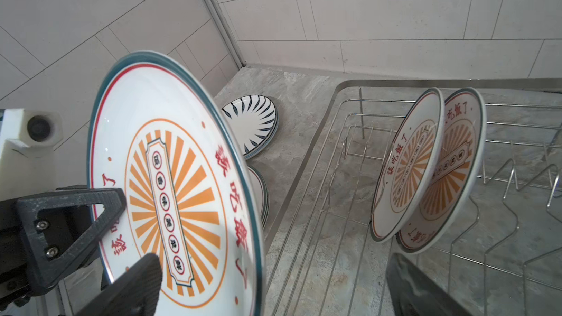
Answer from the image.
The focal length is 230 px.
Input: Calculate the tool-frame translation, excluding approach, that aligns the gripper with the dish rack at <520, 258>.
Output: 29.2cm to the right; 15.0cm down
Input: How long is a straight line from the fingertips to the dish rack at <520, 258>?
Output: 34.7cm
